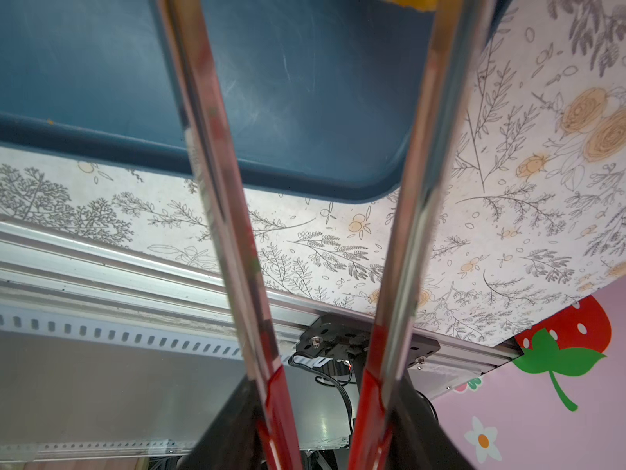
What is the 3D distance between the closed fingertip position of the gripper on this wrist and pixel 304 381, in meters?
0.335

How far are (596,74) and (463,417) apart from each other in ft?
1.892

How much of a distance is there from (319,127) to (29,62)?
13.0 centimetres

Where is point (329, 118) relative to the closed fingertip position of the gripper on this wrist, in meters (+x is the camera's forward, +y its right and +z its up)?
(0.051, 0.007, 0.110)

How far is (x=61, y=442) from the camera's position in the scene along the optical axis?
1.394 ft

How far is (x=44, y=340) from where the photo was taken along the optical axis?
0.249 meters

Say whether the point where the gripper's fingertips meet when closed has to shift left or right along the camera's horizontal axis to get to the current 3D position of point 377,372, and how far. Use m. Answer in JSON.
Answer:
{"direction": "right", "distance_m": 0.018}

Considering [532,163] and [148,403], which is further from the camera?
[148,403]

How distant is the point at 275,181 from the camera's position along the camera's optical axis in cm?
16.5

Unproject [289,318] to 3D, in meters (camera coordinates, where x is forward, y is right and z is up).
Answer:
(0.289, -0.025, -0.085)

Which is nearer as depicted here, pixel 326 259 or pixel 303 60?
pixel 303 60

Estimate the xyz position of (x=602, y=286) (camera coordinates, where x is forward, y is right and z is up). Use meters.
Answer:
(0.334, 0.377, -0.062)

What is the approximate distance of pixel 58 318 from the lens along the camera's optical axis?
9.13 inches

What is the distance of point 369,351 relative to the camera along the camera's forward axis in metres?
0.087

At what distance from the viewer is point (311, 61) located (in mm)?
127

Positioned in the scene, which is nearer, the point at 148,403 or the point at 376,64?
the point at 376,64

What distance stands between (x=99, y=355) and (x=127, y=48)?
0.289 meters

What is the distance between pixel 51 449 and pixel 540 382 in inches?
32.12

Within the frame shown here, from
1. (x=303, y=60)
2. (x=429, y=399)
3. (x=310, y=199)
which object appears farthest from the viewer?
(x=429, y=399)

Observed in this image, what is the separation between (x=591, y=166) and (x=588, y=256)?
0.140 m

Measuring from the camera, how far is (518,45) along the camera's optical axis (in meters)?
0.137

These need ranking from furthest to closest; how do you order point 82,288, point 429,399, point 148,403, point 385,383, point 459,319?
point 429,399, point 148,403, point 459,319, point 82,288, point 385,383

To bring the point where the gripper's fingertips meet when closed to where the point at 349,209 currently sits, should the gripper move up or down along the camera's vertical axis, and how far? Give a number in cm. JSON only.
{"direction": "up", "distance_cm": 6.8}

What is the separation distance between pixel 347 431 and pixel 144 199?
0.247 metres

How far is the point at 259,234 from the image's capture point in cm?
20.3

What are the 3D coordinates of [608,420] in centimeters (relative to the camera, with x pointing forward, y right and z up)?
(36.5, 42.0, -24.5)

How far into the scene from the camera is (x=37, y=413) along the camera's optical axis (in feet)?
1.136
